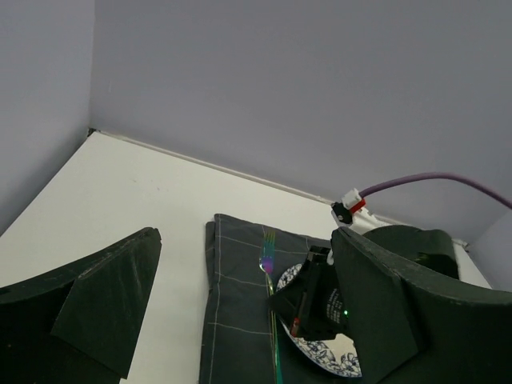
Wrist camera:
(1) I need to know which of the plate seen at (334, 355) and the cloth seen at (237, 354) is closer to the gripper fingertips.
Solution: The cloth
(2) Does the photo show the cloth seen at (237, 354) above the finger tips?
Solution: No
